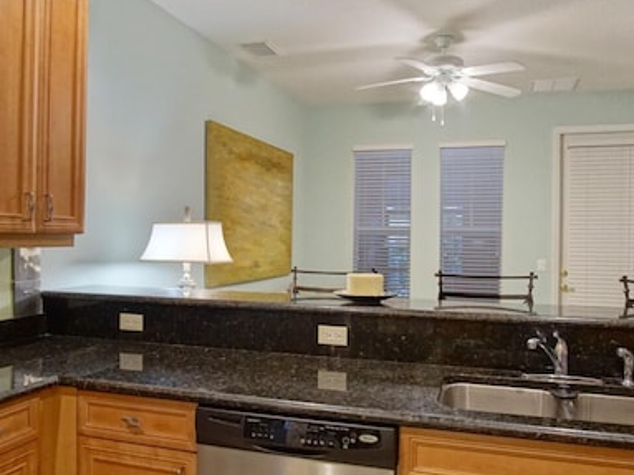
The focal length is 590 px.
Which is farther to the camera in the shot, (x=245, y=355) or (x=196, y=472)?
(x=245, y=355)

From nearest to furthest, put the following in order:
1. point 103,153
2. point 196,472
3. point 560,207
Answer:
point 196,472 → point 103,153 → point 560,207

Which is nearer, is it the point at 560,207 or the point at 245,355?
the point at 245,355

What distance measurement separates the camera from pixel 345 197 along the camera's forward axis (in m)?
6.07

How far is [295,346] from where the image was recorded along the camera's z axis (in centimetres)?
233

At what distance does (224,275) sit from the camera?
13.5 feet

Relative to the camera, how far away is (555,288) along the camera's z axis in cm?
549

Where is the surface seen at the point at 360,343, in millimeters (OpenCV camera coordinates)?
(165, 407, 2258)

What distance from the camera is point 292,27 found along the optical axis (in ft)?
12.3

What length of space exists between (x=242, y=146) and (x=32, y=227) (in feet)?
7.98

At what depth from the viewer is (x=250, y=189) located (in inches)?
183

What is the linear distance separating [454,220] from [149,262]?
331 cm

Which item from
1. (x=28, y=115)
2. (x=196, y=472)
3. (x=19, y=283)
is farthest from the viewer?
(x=19, y=283)

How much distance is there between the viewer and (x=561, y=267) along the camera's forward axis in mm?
5474

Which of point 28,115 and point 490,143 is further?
point 490,143

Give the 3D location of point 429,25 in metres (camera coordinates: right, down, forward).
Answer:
(0.71, -1.33, 3.69)

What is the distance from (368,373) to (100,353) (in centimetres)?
107

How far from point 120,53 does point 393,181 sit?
3.39 m

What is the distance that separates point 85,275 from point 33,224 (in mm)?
781

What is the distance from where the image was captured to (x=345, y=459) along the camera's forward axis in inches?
65.0

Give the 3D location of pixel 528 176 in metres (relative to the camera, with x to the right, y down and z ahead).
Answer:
(2.00, -0.58, 5.55)

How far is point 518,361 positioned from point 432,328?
318mm

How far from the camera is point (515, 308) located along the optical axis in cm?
234
